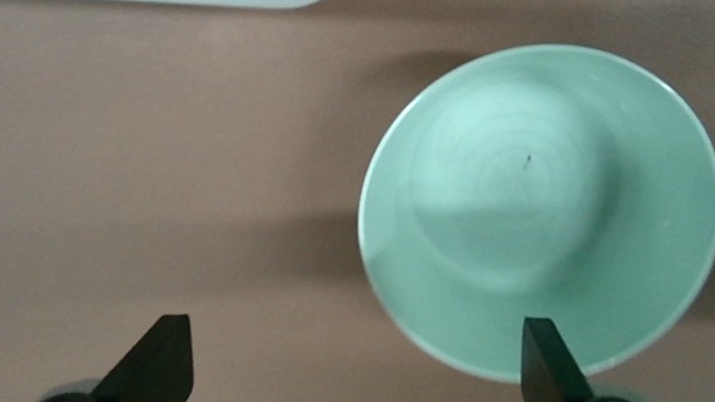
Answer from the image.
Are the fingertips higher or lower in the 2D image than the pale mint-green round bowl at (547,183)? lower
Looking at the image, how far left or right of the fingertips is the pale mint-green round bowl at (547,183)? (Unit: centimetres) 7.4 centimeters right
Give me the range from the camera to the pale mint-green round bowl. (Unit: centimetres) 23.0 centimeters
